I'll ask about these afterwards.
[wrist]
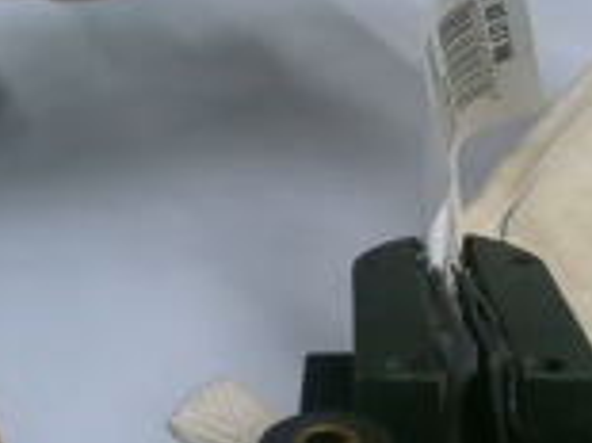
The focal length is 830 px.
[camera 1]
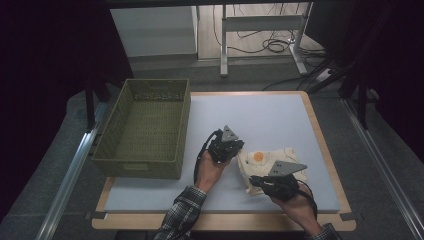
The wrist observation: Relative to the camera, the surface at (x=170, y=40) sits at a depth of 26.1 cm.
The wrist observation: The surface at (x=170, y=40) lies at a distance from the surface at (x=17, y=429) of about 13.0 cm.
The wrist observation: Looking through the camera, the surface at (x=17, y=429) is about 18.0 cm away.
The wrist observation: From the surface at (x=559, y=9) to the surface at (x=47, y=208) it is 15.8 cm.
